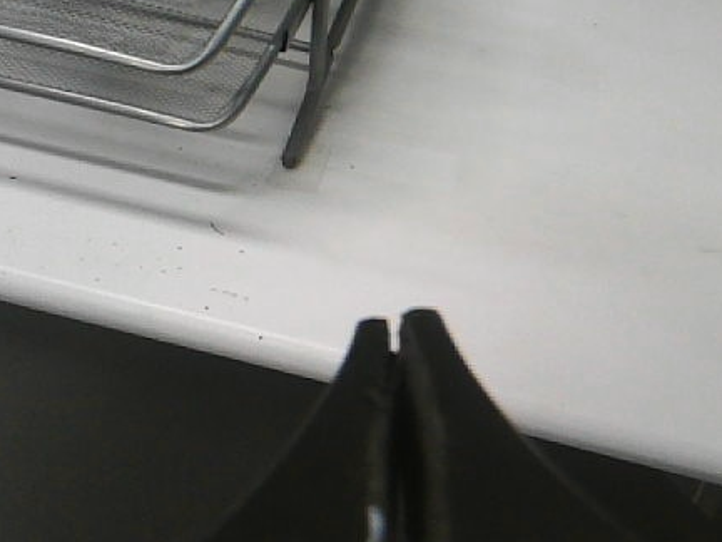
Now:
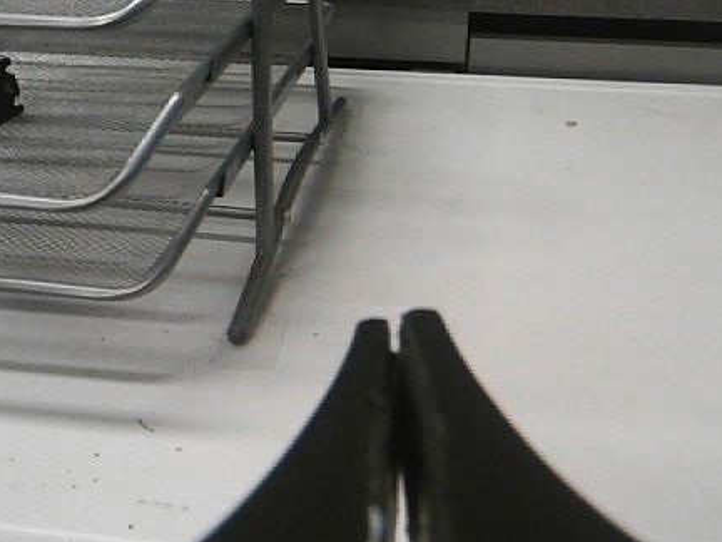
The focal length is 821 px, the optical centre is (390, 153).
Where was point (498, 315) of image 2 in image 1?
[504, 167]
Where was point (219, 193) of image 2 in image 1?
[283, 48]
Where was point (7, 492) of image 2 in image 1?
[115, 269]
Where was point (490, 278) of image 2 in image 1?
[503, 131]
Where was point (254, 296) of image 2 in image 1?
[304, 127]
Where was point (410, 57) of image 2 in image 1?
out of view
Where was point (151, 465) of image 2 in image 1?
[221, 261]
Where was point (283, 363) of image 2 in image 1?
[324, 189]
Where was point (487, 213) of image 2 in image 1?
[511, 64]
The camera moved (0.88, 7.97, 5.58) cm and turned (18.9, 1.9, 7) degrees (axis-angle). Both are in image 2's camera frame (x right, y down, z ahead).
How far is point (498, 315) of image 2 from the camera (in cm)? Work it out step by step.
Same point in image 1: (504, 167)
Lens distortion: small
With the camera's turn undone = (504, 167) rotated by (-18.9, -1.9, -7) degrees = (500, 435)
Disparity in y = 435 − 315 = 120 px
Pixels from centre = 435 − 153 = 282 px
Depth = (focal length × move down − pixels from centre × move ahead) ÷ disparity = (821 × 7.97 − 282 × 5.58) ÷ 120 = (6543.37 − 1573.56) ÷ 120 = 4969.81 ÷ 120 = 41.4 cm
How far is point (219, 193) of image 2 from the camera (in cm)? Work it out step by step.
Same point in image 1: (283, 48)
Lens distortion: small
With the camera's turn undone = (283, 48) rotated by (-18.9, -1.9, -7) degrees = (258, 337)
Disparity in y = 337 − 193 = 144 px
Pixels from centre = 337 − 153 = 184 px
Depth = (focal length × move down − pixels from centre × move ahead) ÷ disparity = (821 × 7.97 − 184 × 5.58) ÷ 144 = (6543.37 − 1026.72) ÷ 144 = 5516.65 ÷ 144 = 38.3 cm
